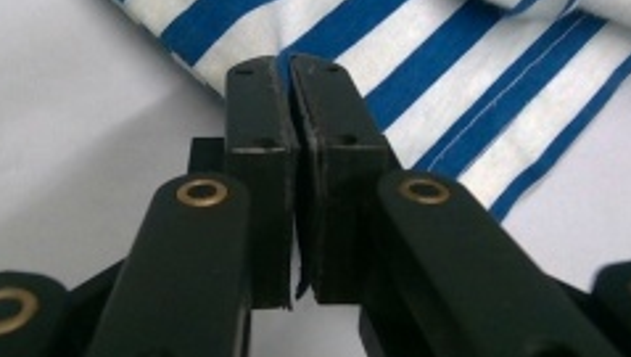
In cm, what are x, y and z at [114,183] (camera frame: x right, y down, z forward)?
(-3.8, 0.1, 10.5)

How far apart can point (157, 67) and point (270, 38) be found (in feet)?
0.079

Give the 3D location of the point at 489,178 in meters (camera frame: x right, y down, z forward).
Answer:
(0.037, 0.000, 0.129)

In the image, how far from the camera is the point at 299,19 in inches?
4.81

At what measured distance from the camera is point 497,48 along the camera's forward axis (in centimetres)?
13.7

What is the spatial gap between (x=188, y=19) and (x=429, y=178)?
0.199 ft

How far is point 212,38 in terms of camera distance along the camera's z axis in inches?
4.47

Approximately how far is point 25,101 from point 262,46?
0.047 m

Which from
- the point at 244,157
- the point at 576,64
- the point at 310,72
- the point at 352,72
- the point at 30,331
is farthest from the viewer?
the point at 576,64

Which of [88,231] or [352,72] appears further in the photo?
[352,72]

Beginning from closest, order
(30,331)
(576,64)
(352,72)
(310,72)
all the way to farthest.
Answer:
1. (30,331)
2. (310,72)
3. (352,72)
4. (576,64)

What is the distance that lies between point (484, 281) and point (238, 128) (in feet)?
0.132

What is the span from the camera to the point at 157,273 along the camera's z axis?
2.43 inches

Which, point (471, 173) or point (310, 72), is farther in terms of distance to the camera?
point (471, 173)

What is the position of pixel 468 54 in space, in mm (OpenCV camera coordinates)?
(35, -29, 134)

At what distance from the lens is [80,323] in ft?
0.208

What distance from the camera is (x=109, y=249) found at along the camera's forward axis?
0.339 ft

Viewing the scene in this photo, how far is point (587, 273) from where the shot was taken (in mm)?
133

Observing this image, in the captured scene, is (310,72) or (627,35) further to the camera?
(627,35)

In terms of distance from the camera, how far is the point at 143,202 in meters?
0.107

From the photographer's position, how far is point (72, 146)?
104mm

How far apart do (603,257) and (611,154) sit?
0.081 ft

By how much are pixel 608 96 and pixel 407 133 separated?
0.056 metres
